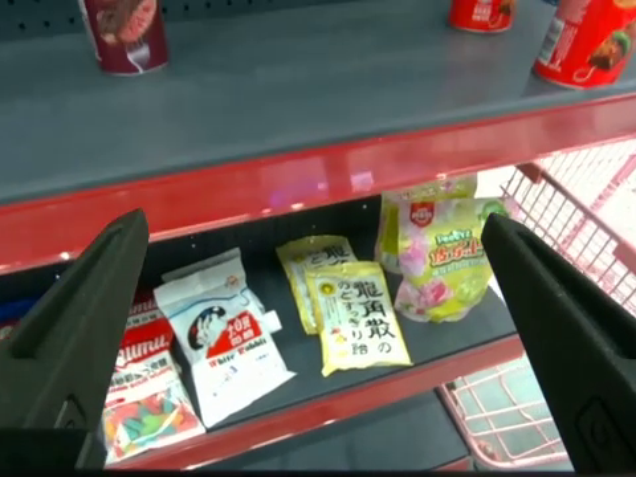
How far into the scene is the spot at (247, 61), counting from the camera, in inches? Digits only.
15.9
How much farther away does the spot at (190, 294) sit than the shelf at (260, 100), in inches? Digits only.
11.6
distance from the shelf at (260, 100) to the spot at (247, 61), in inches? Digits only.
3.2
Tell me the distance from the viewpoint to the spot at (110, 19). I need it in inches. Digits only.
13.7
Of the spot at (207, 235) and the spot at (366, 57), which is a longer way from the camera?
spot at (207, 235)
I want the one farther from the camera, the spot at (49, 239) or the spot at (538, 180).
spot at (538, 180)
